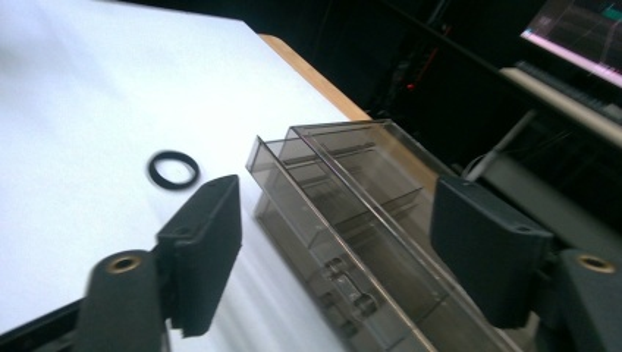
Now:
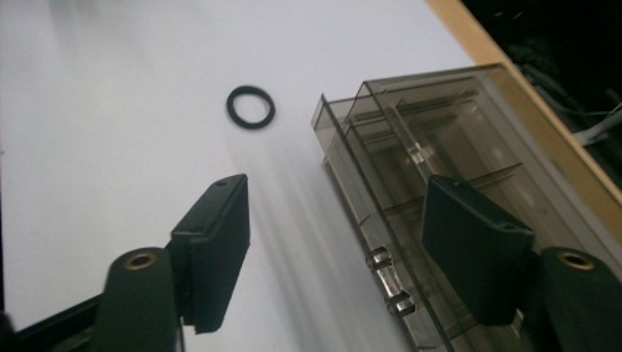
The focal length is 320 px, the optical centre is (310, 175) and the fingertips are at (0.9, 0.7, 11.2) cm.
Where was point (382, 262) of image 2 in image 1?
[338, 271]
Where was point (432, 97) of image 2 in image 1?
[344, 146]
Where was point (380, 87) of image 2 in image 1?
[305, 131]
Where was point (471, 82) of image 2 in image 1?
[372, 131]
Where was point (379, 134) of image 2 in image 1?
[311, 179]
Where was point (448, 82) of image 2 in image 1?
[355, 130]
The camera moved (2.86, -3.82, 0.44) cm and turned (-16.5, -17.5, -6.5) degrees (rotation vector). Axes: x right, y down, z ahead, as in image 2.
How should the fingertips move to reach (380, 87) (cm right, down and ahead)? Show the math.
Same point in image 1: (305, 131)
Lens distortion: small
With the camera's turn undone = (305, 131) rotated by (16.5, 17.5, 6.5) degrees = (422, 31)
Shift in y = 31 - 87 = -56 px
Pixels from centre = 31 - 175 = -144 px
Depth = (focal length * move down - pixels from centre * move ahead) / shift = (320 * (-3.82) - (-144) * 0.44) / (-56) = (-1222.4 - (-63.36)) / (-56) = -1159.04 / (-56) = 20.7 cm
Right of the camera = (x - centre x) * depth / focal length = (380 - 310) * 20.7 / 320 = 4.5 cm
Down from the camera = (y - centre y) * depth / focal length = (87 - 175) * 20.7 / 320 = -5.7 cm
From the fingertips = (right, down, depth) - fingertips = (4.5, -5.7, 20.7) - (0.9, 0.7, 11.2) = (3.6, -6.4, 9.5) cm
Between the fingers? no
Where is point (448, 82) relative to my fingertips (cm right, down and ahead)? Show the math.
Same point in image 1: (355, 130)
Lens distortion: small
With the camera's turn undone = (355, 130) rotated by (16.5, 17.5, 6.5) degrees = (485, 31)
Shift in y = 31 - 82 = -51 px
Pixels from centre = 31 - 175 = -144 px
Depth = (focal length * move down - pixels from centre * move ahead) / shift = (320 * (-3.82) - (-144) * 0.44) / (-51) = (-1222.4 - (-63.36)) / (-51) = -1159.04 / (-51) = 22.7 cm
Right of the camera = (x - centre x) * depth / focal length = (448 - 310) * 22.7 / 320 = 9.8 cm
Down from the camera = (y - centre y) * depth / focal length = (82 - 175) * 22.7 / 320 = -6.6 cm
From the fingertips = (right, down, depth) - fingertips = (9.8, -6.6, 22.7) - (0.9, 0.7, 11.2) = (8.9, -7.3, 11.5) cm
Between the fingers? no
